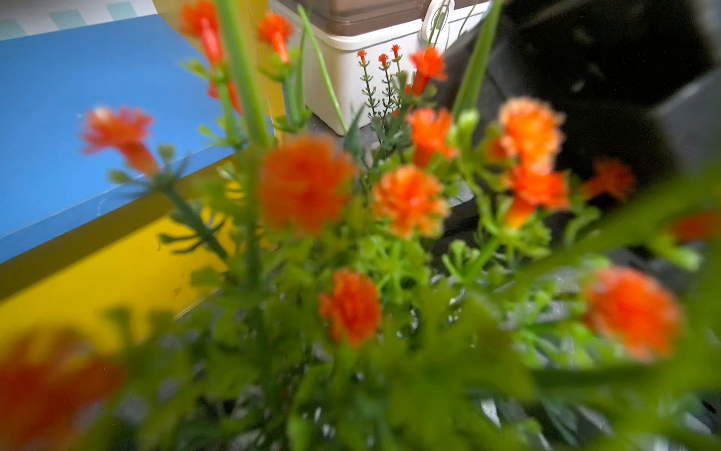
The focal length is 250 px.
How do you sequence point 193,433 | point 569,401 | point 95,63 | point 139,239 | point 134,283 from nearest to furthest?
1. point 569,401
2. point 193,433
3. point 95,63
4. point 134,283
5. point 139,239

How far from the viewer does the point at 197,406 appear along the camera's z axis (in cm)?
5.7

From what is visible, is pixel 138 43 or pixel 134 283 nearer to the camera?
pixel 138 43

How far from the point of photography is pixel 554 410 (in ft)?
0.183

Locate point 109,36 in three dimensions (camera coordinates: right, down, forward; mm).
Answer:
(-214, -143, 211)

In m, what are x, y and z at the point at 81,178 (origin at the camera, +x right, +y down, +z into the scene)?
(-0.149, -0.020, 0.132)

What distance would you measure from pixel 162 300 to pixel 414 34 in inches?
16.27

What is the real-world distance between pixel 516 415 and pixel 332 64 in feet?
1.138

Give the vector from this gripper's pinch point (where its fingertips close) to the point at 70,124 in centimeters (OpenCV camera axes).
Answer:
(-17.8, -10.3, 5.7)

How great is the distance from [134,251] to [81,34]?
178 millimetres

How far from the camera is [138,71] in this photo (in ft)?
0.616

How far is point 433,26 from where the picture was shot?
0.342 m

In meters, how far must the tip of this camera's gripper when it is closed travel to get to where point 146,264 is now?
0.256

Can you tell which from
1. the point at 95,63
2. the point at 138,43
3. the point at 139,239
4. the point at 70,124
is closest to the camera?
the point at 70,124

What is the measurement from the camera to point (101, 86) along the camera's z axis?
0.175 m

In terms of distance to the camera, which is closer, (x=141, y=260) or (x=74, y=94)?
(x=74, y=94)

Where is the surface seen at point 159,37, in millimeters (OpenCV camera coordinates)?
(-179, -148, 219)

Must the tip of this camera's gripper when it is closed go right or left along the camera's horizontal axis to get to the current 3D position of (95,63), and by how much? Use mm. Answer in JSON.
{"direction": "left", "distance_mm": 201}

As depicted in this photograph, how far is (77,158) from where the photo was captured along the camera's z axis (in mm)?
139

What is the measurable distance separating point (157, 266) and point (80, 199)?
0.459 feet

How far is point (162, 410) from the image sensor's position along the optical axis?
0.047 meters

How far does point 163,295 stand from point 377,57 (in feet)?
1.111

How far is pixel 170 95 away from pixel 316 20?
0.196 meters

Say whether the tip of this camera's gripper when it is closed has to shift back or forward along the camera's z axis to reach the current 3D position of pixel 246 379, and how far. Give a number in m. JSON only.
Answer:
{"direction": "back", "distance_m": 0.051}

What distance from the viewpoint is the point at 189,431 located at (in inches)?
2.22

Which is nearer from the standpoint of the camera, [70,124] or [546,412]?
[546,412]

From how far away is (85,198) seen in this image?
0.415 ft
